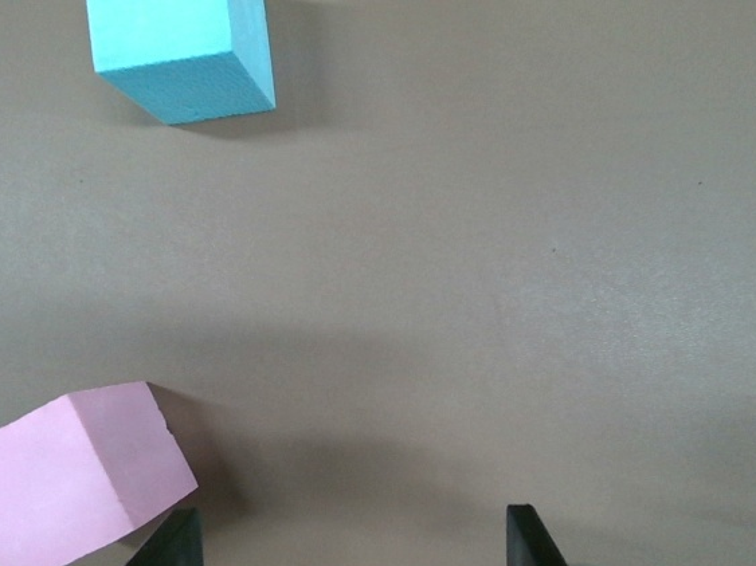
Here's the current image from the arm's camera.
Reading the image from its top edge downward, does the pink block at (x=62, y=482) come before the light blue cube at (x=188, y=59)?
no

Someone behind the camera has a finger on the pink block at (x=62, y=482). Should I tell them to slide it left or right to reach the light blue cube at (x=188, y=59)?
right

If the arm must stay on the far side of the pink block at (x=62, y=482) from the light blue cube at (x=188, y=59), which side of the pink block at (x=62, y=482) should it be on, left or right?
left

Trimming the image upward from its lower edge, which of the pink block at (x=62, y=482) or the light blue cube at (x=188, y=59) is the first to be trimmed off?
the pink block

